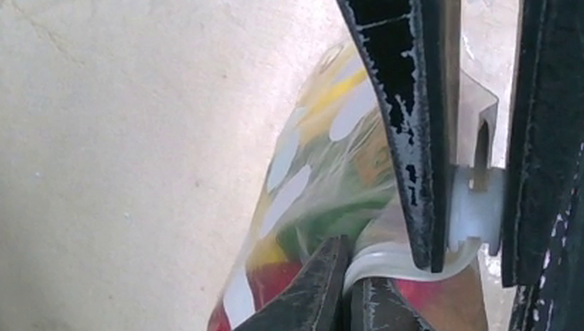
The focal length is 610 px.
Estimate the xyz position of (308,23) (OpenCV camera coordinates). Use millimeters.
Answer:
(12, -90, 386)

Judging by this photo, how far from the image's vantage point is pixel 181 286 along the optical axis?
0.375 metres

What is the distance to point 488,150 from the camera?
0.094 m

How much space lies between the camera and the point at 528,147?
0.257 ft

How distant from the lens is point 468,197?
9.6 centimetres

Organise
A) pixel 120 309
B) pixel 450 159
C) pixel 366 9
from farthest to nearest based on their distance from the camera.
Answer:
pixel 120 309 > pixel 450 159 > pixel 366 9

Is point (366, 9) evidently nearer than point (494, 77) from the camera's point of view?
Yes

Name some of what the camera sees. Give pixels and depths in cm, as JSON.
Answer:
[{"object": "zipper", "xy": [399, 266], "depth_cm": 11.8}]

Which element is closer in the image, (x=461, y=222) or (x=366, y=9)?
(x=366, y=9)

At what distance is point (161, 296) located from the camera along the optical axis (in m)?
0.375

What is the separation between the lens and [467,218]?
9.7cm

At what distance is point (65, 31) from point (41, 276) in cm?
14.7

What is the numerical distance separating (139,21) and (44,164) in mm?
103

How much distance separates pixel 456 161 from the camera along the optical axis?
0.317 ft

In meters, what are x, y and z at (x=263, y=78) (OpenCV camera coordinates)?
(-0.016, -0.054, 0.384)

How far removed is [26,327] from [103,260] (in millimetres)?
56

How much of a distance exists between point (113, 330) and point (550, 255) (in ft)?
0.867

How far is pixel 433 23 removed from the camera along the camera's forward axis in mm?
72
